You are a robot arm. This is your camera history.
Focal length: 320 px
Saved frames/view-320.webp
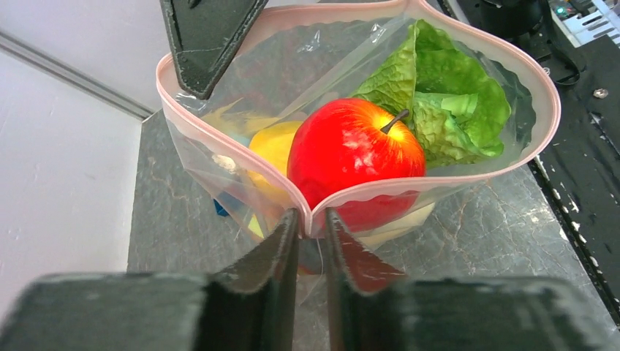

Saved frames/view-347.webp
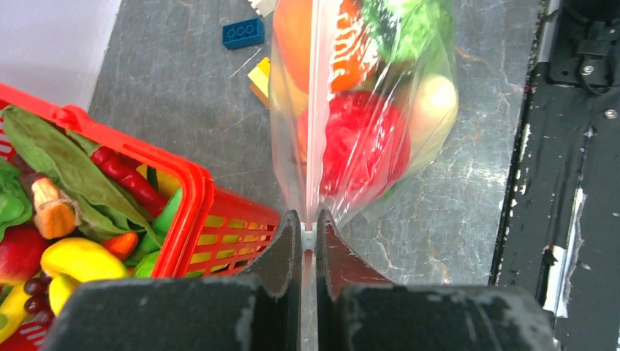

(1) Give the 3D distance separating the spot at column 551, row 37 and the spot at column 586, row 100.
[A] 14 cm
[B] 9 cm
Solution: B
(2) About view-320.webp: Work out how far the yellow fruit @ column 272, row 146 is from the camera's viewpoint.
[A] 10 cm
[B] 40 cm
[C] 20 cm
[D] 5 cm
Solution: C
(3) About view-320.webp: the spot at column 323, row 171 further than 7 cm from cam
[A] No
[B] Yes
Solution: B
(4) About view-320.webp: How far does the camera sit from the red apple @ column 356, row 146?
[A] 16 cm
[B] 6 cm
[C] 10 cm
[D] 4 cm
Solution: A
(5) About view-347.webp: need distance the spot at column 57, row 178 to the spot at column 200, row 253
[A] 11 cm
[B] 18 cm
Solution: B
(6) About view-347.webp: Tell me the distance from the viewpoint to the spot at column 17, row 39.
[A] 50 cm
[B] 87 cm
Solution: A
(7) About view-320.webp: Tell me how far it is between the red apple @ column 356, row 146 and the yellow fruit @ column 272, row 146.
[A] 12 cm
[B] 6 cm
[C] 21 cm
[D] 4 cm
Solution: B
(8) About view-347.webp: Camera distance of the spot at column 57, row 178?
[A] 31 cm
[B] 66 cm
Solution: A
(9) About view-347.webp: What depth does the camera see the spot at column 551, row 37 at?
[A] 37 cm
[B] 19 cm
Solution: A
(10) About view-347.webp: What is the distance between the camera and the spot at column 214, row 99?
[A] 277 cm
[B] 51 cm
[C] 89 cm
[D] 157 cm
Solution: B
